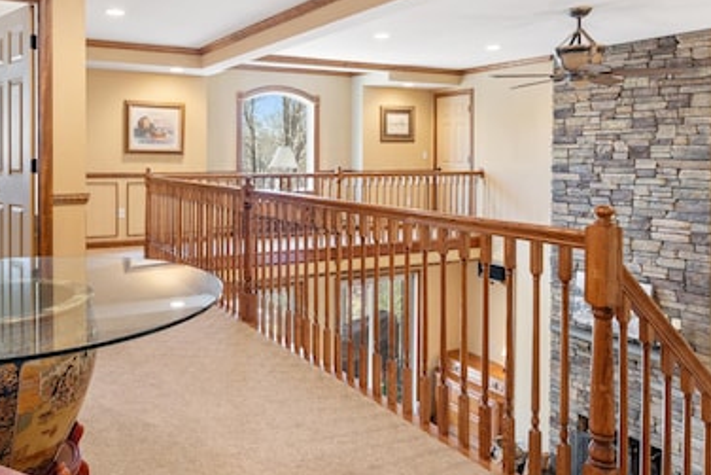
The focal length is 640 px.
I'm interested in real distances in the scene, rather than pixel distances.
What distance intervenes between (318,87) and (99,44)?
3.44m

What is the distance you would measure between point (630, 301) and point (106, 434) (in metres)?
1.93

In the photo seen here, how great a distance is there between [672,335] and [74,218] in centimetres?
319

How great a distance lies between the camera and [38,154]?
363 centimetres

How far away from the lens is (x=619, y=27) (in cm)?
640

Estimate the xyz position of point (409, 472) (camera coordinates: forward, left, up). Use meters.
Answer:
(2.35, -0.18, -0.81)

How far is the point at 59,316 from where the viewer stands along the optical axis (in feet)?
5.58

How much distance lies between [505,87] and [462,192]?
1.52m

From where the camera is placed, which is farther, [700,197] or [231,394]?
[700,197]

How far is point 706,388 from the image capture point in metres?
2.30

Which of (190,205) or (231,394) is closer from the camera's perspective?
(231,394)

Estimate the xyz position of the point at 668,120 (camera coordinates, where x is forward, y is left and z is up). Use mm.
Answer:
(6865, -3125, 1207)

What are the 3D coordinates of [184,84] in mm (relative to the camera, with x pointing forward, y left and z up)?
(7700, 2137, 1910)

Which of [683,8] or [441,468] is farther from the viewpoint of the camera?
[683,8]

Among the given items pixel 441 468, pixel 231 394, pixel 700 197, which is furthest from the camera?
pixel 700 197

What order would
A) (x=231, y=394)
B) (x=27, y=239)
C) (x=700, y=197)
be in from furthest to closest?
(x=700, y=197) → (x=27, y=239) → (x=231, y=394)

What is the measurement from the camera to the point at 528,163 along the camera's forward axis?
860cm

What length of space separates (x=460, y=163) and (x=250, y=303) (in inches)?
249

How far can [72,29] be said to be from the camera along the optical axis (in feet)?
12.1

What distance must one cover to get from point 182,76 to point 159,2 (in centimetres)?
263

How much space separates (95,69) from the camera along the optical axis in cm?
712

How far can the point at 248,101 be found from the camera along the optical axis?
343 inches

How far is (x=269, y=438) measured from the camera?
2.53 metres
